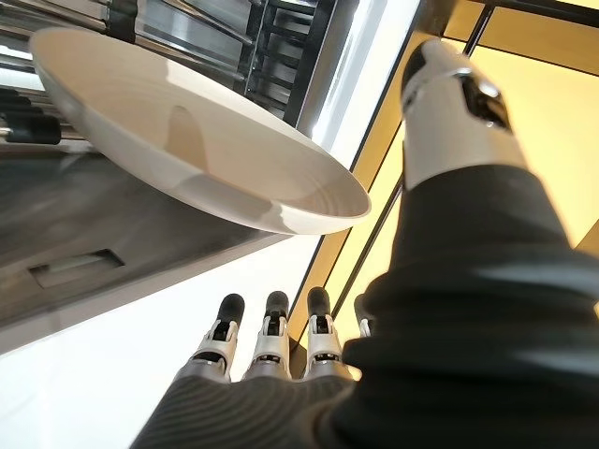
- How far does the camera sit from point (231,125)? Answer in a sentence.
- From where the picture was taken, point (231,125) is about 26.0 centimetres away.
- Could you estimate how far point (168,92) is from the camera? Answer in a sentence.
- The distance from the camera to point (168,92) is 22.7 centimetres.
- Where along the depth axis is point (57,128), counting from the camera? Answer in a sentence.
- The camera sees point (57,128) at a depth of 13.5 centimetres.
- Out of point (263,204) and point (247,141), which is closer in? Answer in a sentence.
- From the camera's viewpoint, the closer of point (263,204) and point (247,141) is point (263,204).
